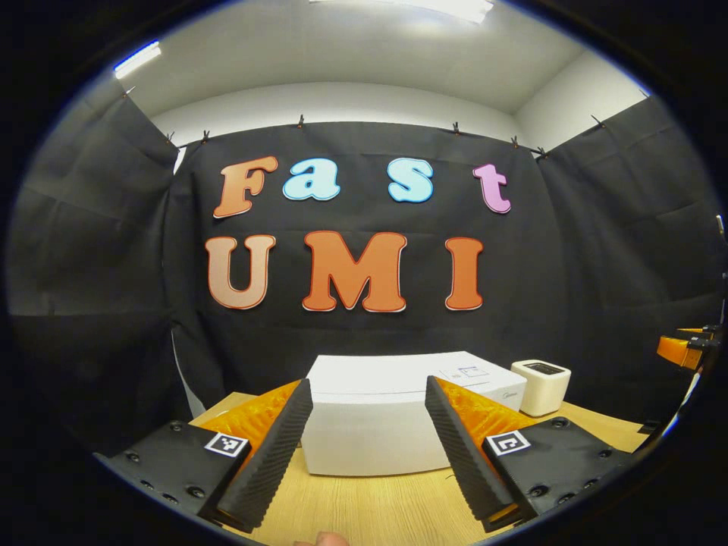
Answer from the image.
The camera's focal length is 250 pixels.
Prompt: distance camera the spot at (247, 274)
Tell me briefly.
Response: That's 84.9 cm.

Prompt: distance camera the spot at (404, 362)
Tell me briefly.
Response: That's 55.9 cm.

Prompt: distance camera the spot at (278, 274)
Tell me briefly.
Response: That's 85.6 cm.

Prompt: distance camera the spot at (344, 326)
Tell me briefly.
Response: That's 85.1 cm.

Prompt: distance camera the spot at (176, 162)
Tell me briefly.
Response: That's 87.4 cm.

